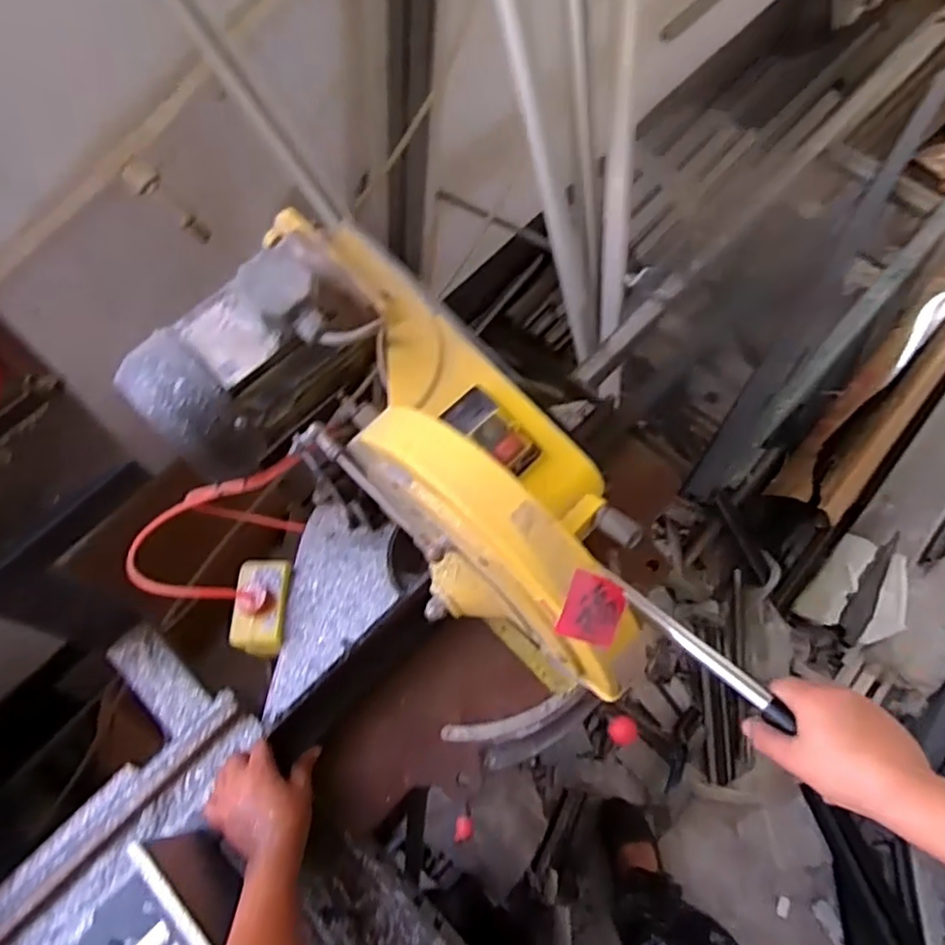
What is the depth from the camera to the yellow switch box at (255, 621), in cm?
81.4
